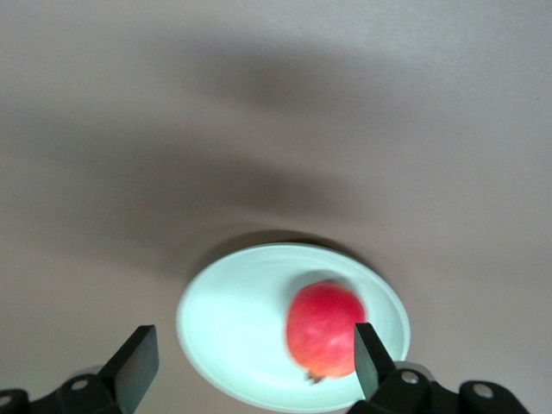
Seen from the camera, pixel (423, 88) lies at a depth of 24 centimetres.
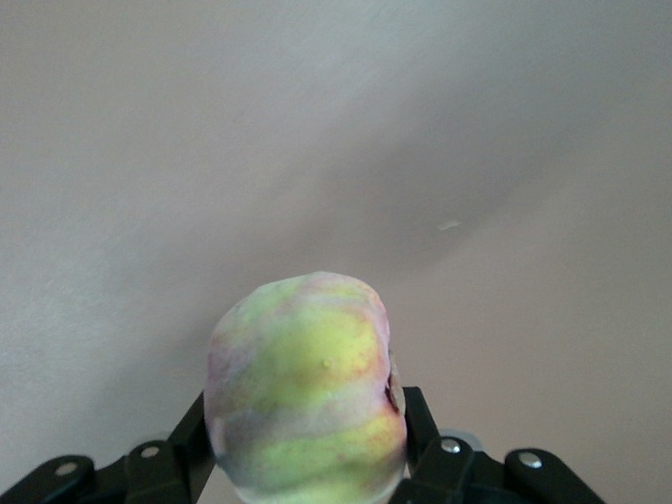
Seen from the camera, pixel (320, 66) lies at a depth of 24 centimetres.
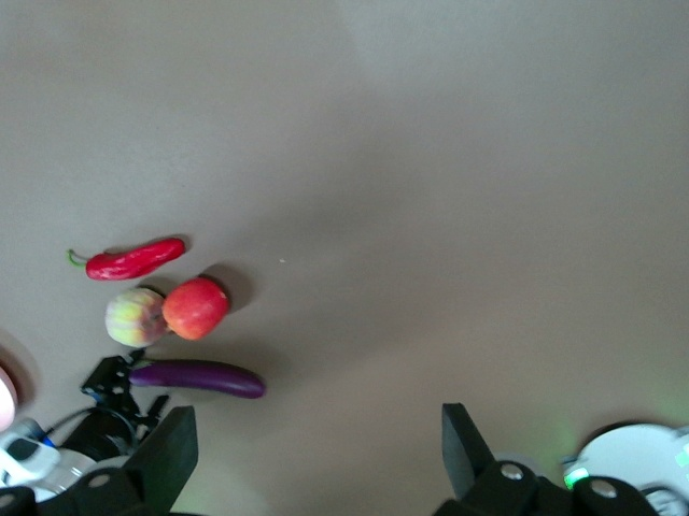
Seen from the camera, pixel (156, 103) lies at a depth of 47 centimetres.
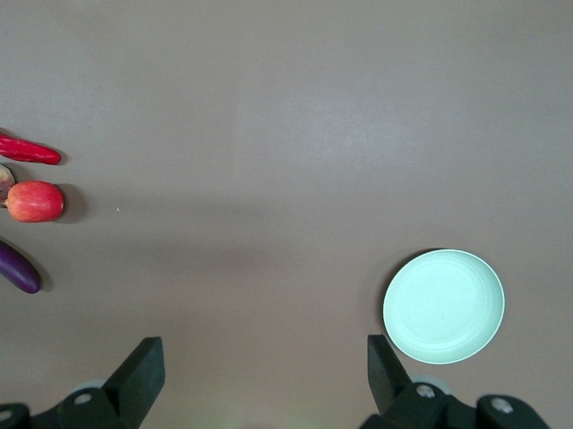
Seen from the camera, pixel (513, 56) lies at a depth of 59 centimetres.
